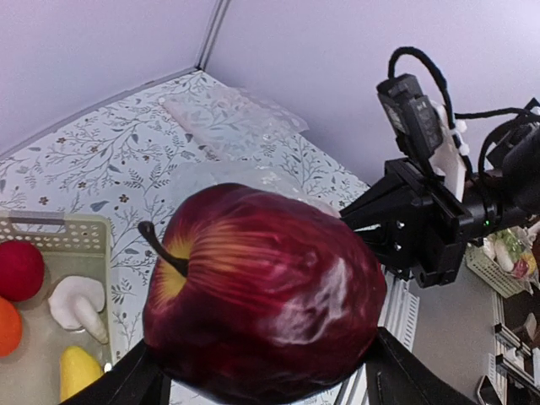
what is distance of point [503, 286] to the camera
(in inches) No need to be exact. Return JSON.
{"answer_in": 28}
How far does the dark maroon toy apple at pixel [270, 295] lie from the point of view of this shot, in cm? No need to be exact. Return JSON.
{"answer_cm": 6}
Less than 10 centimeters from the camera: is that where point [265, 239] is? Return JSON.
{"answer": true}
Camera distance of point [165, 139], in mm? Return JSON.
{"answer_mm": 570}
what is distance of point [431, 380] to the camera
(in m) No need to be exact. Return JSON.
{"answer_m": 0.06}
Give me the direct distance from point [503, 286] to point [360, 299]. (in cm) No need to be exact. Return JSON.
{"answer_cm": 104}
